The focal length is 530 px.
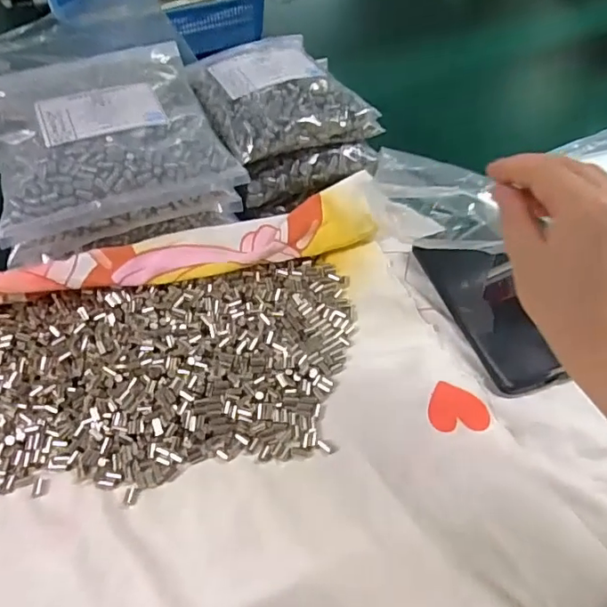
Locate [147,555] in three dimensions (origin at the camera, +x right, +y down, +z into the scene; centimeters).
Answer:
(-9.7, 15.6, 33.0)

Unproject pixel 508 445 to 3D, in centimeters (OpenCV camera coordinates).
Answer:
(14.3, 9.9, 37.3)

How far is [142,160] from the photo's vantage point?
0.423 metres

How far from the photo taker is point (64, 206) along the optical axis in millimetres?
406

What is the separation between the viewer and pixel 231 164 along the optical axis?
446 mm

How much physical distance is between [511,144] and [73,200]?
2.359 feet

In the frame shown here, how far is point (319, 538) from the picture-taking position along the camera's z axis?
1.093ft

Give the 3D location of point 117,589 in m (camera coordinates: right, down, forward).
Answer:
(-0.111, 0.171, 0.319)

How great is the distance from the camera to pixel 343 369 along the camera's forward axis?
416 millimetres

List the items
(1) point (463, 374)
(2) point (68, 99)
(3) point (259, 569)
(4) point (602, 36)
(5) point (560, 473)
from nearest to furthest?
(3) point (259, 569), (5) point (560, 473), (1) point (463, 374), (2) point (68, 99), (4) point (602, 36)

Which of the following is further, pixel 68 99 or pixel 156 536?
pixel 68 99

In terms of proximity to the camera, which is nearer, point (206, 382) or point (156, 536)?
point (156, 536)

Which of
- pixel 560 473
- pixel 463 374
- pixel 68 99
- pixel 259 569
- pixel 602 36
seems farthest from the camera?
pixel 602 36

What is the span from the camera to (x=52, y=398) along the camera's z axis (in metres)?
0.392

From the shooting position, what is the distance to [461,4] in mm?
1033

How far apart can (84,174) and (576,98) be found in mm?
788

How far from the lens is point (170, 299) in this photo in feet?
1.421

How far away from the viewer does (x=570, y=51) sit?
89.0 cm

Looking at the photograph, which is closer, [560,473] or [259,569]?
[259,569]

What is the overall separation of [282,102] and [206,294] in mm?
189

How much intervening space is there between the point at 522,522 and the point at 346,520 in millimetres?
111

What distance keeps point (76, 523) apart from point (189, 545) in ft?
0.250

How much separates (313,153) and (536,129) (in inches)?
21.21
